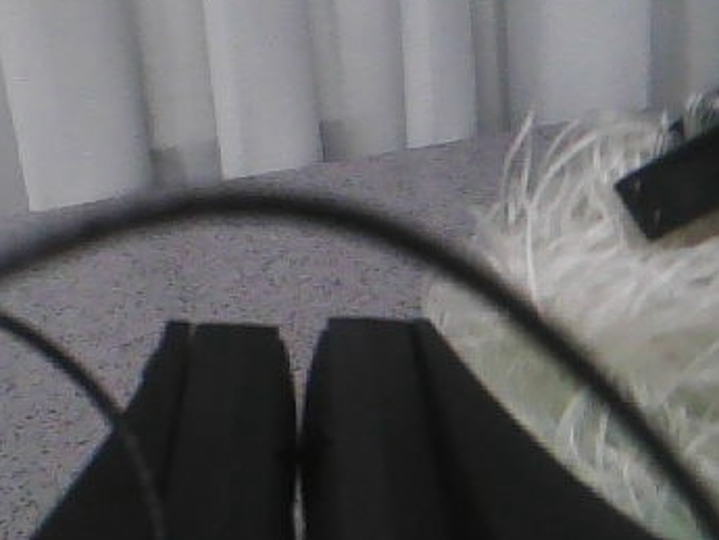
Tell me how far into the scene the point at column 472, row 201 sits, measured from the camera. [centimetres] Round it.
Depth: 63 centimetres.
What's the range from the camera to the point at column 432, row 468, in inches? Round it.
That's 4 inches.
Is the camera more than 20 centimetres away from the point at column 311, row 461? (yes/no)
no
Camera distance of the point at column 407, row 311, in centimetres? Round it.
Its depth is about 52 centimetres.
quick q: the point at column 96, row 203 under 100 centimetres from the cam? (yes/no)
yes
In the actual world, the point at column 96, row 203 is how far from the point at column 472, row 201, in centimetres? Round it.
My estimate is 26 centimetres.
